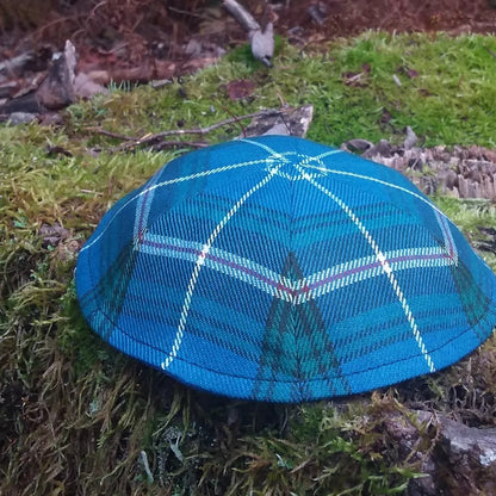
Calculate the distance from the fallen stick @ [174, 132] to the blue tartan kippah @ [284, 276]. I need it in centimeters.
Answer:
23.3
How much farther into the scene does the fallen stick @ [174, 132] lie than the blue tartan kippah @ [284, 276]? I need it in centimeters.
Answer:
21.0
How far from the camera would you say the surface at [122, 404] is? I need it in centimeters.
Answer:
42.1
